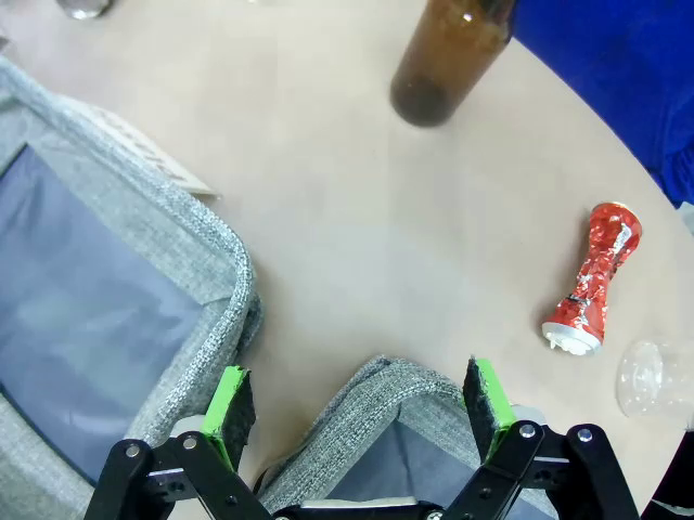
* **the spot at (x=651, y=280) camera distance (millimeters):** 310
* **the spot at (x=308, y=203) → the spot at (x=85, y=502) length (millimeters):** 267
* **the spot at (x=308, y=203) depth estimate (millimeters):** 268
